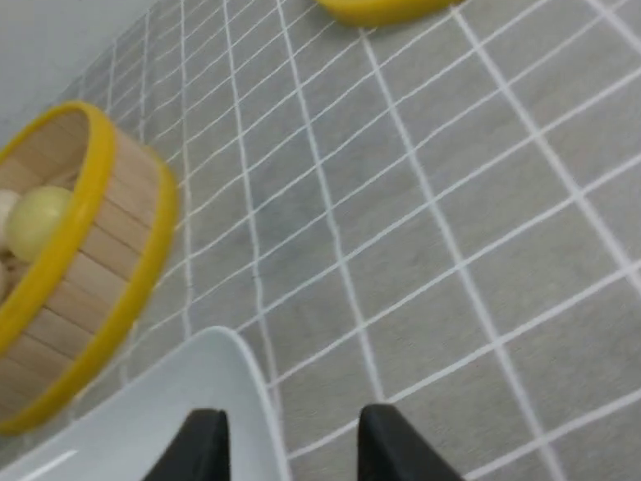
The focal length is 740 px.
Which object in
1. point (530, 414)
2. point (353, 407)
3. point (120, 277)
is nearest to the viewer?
point (530, 414)

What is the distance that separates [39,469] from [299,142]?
0.228m

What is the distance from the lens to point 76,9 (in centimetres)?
77.1

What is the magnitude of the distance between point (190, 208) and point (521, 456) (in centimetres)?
28.7

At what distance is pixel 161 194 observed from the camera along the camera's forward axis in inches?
18.37

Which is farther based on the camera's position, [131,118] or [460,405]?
[131,118]

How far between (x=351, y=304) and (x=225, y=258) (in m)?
0.111

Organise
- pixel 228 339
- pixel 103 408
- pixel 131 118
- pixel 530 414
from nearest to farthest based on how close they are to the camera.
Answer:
1. pixel 530 414
2. pixel 228 339
3. pixel 103 408
4. pixel 131 118

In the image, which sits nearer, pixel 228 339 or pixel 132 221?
pixel 228 339

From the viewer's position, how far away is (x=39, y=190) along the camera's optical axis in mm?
468

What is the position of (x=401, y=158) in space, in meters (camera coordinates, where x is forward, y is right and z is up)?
(0.352, 0.037, 0.038)

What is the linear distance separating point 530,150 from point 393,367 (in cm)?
10.1

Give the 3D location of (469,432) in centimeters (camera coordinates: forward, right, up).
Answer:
(24.5, 4.8, -6.3)

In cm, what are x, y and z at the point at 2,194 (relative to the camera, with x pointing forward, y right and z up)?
(52.4, -22.9, 3.4)

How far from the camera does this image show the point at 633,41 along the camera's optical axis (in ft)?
0.982

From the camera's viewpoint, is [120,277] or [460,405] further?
[120,277]

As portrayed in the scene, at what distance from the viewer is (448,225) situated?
306mm

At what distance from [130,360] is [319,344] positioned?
14.5 centimetres

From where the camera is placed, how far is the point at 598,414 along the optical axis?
22.2 cm

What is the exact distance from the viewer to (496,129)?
1.055 feet

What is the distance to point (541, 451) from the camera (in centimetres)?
22.7

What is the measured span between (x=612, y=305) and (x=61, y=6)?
27.17 inches

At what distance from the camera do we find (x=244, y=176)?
0.442 metres
